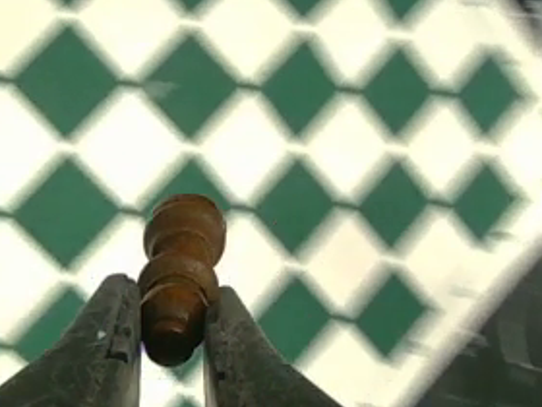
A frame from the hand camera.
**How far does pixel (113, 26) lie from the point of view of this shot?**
0.333 m

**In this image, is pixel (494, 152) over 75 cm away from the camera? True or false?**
false

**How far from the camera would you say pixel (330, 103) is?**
0.380 m

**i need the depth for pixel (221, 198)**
0.361 m

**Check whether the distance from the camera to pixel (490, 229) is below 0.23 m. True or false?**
false

